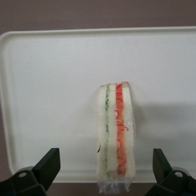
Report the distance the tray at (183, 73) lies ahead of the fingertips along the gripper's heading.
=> The fingertips would draw level with the tray at (183, 73) after a forward move of 11.4 cm.
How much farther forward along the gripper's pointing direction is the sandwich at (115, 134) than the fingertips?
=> The fingertips would draw level with the sandwich at (115, 134) after a forward move of 5.2 cm.
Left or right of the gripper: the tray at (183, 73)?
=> Aligning the TCP with the tray at (183, 73) requires a shift to the right.
